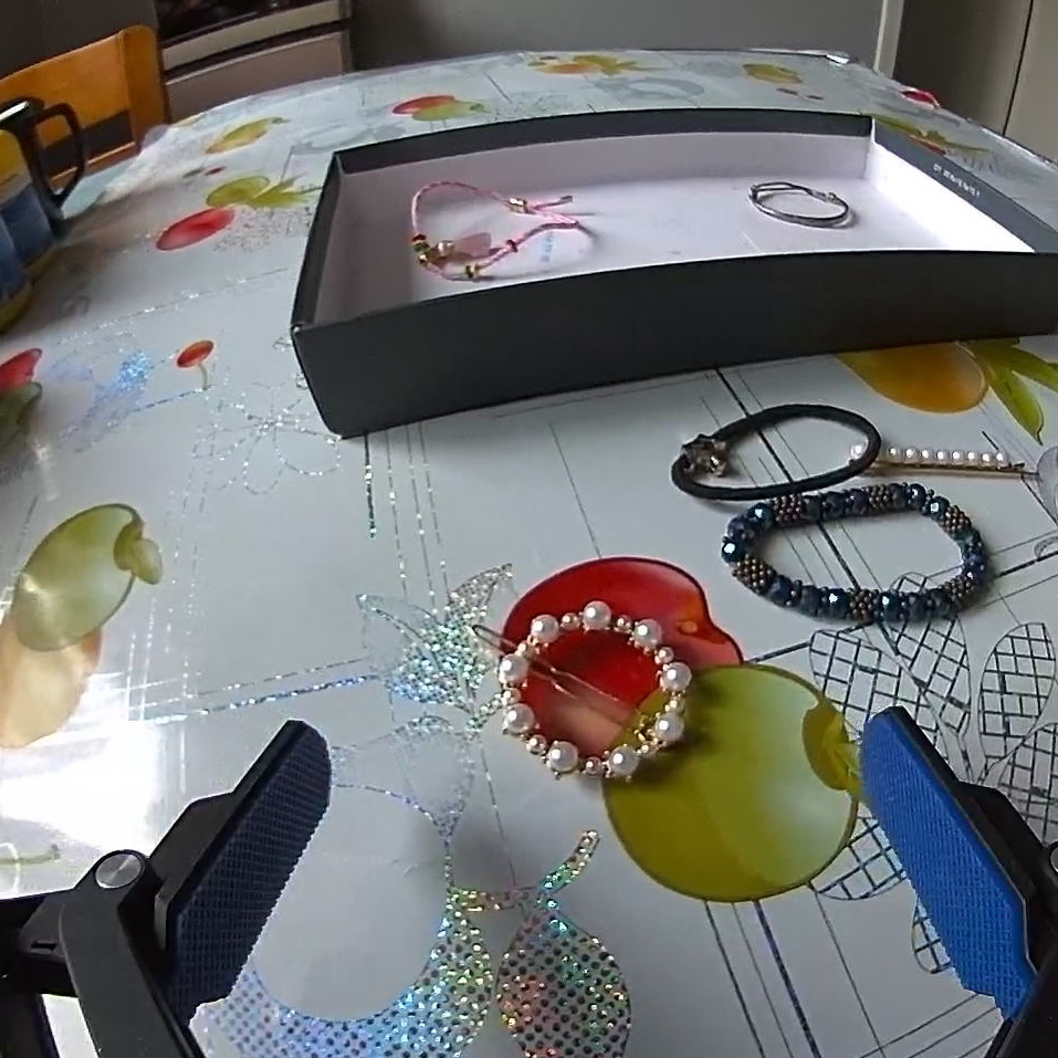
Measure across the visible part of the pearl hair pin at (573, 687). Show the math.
Actual span ≈ 3.9 cm
Edges: (500, 684), (686, 694)
Span in pixels = √((686 − 500)² + (694 − 684)²) = 186 px
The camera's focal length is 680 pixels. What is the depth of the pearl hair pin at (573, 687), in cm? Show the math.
Distance from the camera = focal length × actual span ÷ span in pixels = 680 × 3.9 ÷ 186 = 14.3 cm
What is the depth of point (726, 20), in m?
1.23
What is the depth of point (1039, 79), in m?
1.57
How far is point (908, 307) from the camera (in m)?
0.21
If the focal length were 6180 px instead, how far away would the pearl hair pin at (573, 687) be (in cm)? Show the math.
Distance from the camera = focal length × actual span ÷ span in pixels = 6180 × 3.9 ÷ 186 = 129.6 cm
